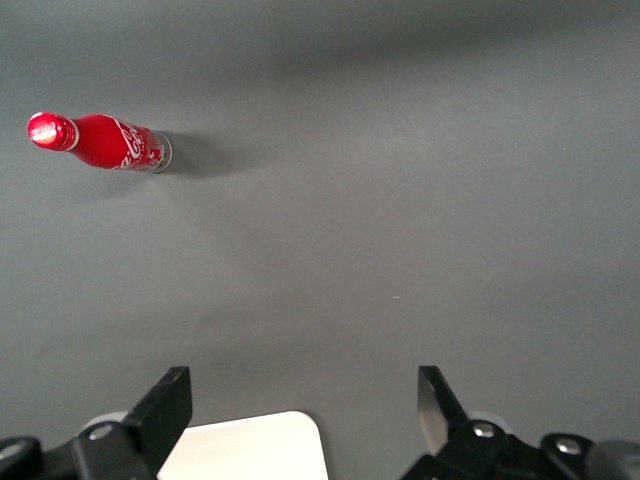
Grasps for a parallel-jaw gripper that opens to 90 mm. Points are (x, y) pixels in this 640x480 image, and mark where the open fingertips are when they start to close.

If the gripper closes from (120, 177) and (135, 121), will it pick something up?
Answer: No

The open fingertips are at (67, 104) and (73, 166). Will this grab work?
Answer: Yes

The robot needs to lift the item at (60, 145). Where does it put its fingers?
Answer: [[75, 167], [84, 109]]

